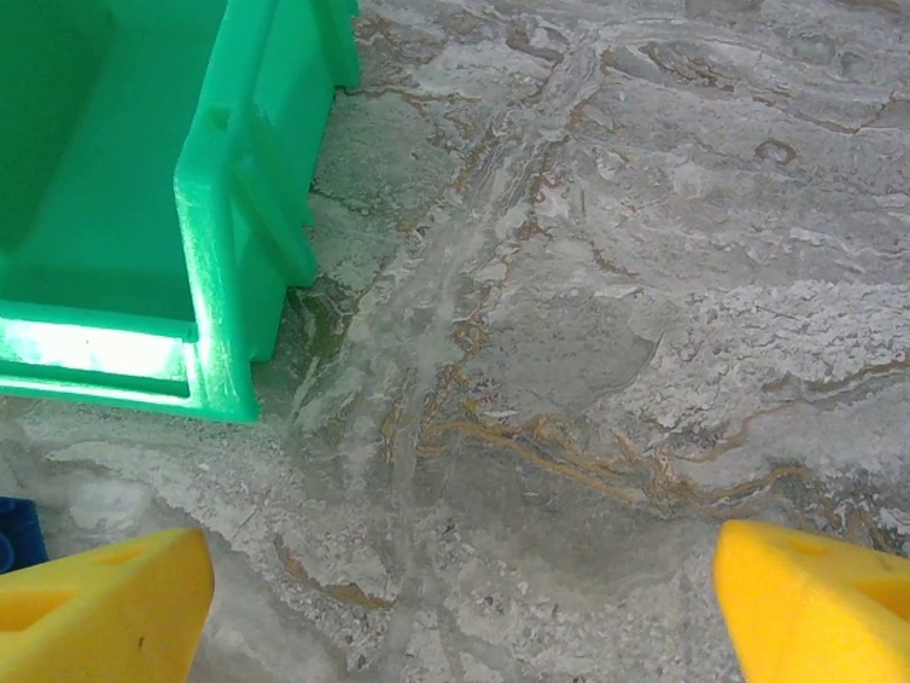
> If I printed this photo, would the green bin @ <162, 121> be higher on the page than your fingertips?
Yes.
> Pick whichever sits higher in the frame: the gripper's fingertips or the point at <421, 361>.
In the frame, the point at <421, 361> appears higher than the gripper's fingertips.
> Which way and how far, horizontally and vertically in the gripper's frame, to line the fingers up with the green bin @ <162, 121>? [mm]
It's 117 millimeters to the left and 58 millimeters up.
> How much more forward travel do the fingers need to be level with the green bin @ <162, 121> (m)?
Estimated 0.166 meters.
